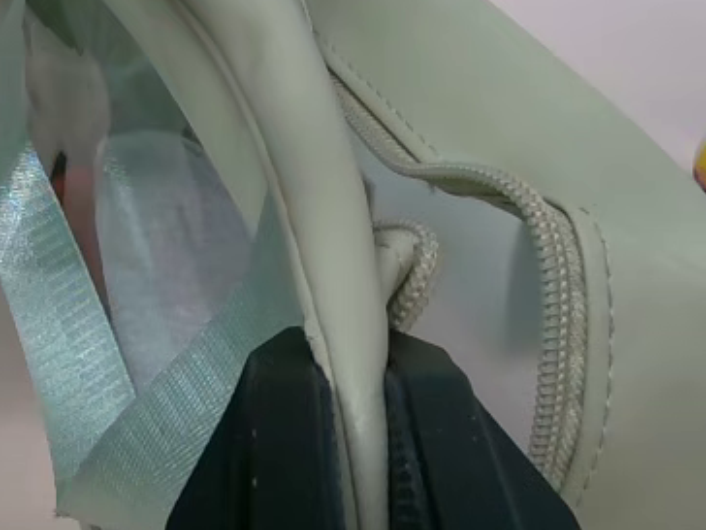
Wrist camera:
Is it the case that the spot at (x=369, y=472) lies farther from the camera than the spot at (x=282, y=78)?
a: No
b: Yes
a: No
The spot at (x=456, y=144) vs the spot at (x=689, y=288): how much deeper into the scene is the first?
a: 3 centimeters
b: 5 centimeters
a: 3 centimeters
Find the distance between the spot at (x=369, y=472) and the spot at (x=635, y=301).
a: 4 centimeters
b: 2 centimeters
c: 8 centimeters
a: 4 centimeters
